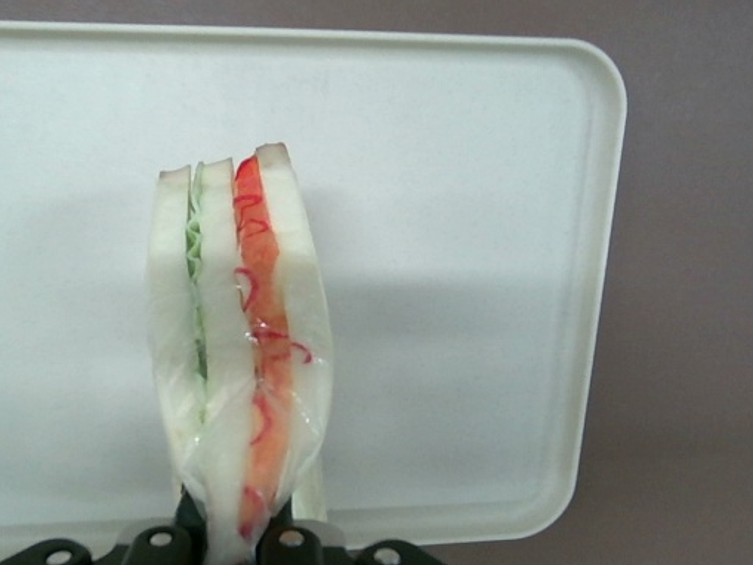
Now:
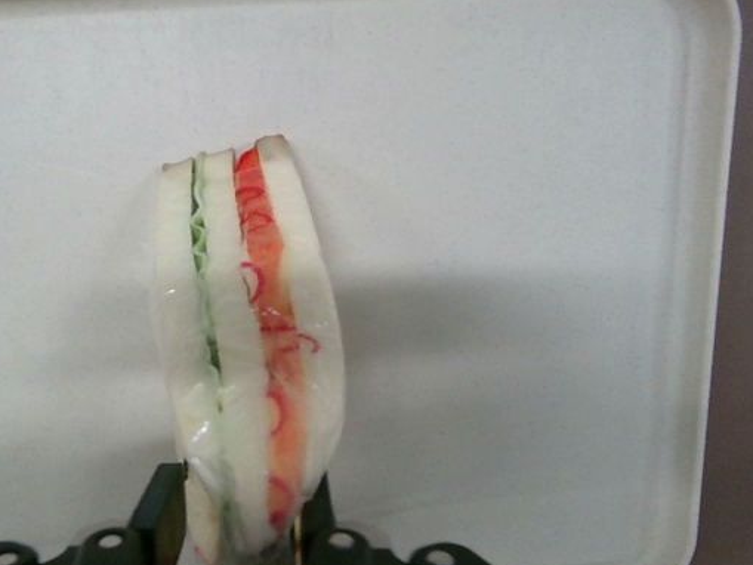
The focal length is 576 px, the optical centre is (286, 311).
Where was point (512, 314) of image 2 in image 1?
[449, 305]
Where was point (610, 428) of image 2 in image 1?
[517, 397]
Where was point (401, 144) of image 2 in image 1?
[374, 170]
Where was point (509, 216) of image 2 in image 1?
[452, 231]
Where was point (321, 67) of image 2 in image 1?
[317, 107]
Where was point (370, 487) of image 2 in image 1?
[332, 432]
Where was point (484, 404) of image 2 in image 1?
[423, 373]
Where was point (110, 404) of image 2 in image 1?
[135, 355]
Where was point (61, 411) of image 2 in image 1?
[96, 358]
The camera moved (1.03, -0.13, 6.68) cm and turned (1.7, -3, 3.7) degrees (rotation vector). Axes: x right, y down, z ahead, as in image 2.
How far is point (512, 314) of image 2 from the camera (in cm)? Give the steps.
In image 1: (449, 305)
Lens distortion: small
Without the rotation = (449, 305) rotated by (-1.7, 3, -3.7) degrees = (482, 310)
Parallax in x = 482 - 512 = -30 px
Pixels from centre = 482 - 286 = 196 px
Depth = (focal length × move right - pixels from centre × move ahead) / parallax = (576 × 1.03 - 196 × 6.68) / (-30) = (593.28 - 1309.28) / (-30) = -716 / (-30) = 23.9 cm
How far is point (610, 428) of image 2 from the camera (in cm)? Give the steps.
In image 1: (517, 397)
Lens distortion: small
Without the rotation = (517, 397) rotated by (-1.7, 3, -3.7) degrees = (560, 400)
Parallax in x = 560 - 610 = -50 px
Pixels from centre = 560 - 286 = 274 px
Depth = (focal length × move right - pixels from centre × move ahead) / parallax = (576 × 1.03 - 274 × 6.68) / (-50) = (593.28 - 1830.32) / (-50) = -1237.04 / (-50) = 24.7 cm
